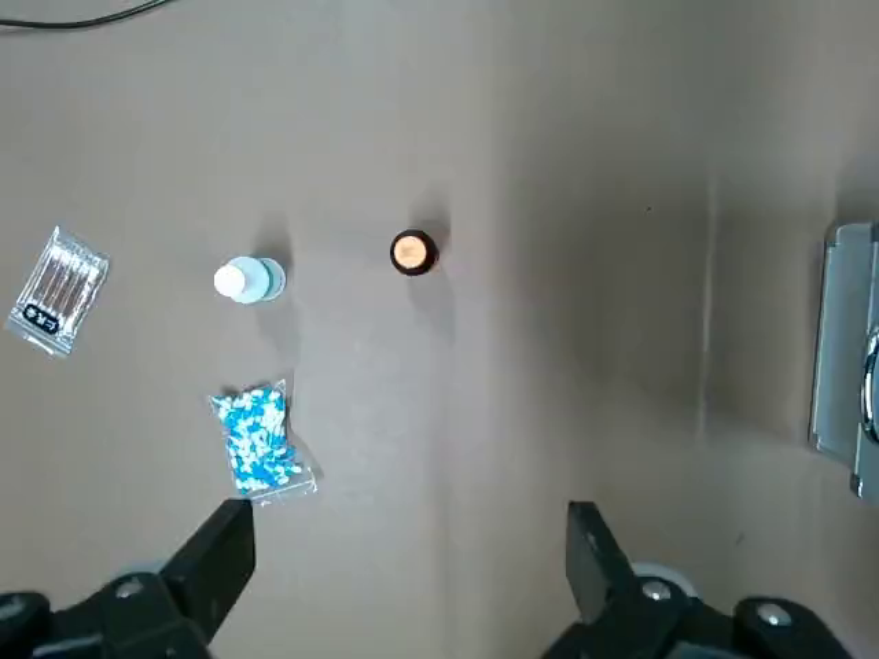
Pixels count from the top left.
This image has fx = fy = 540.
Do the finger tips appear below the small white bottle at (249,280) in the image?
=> yes
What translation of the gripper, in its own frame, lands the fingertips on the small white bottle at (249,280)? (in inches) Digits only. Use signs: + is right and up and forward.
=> (-7.1, 2.3, 14.0)
